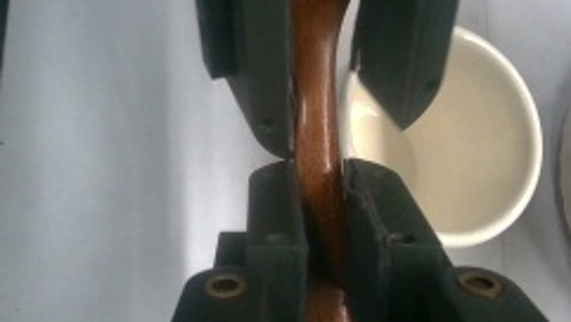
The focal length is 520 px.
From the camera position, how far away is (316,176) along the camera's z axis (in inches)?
3.69

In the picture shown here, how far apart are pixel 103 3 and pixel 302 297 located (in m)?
0.161

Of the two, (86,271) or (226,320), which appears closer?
(226,320)

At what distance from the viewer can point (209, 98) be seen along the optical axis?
19.9cm

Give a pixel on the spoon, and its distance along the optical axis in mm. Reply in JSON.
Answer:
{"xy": [318, 114], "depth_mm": 94}

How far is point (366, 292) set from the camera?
0.079 meters

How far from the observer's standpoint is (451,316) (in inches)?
2.54

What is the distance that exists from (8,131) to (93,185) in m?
0.035

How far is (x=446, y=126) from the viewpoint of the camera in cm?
18.0

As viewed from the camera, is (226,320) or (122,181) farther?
(122,181)

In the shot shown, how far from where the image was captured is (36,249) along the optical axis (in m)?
0.173

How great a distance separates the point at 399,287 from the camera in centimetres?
7.3

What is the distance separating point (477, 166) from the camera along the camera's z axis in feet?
0.540

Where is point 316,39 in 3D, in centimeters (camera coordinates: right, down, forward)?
(0.6, -2.2, 9.5)

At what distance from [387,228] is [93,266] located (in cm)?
13.3

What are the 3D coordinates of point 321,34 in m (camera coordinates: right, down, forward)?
(0.006, -0.023, 0.095)

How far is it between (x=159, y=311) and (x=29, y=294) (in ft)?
0.144
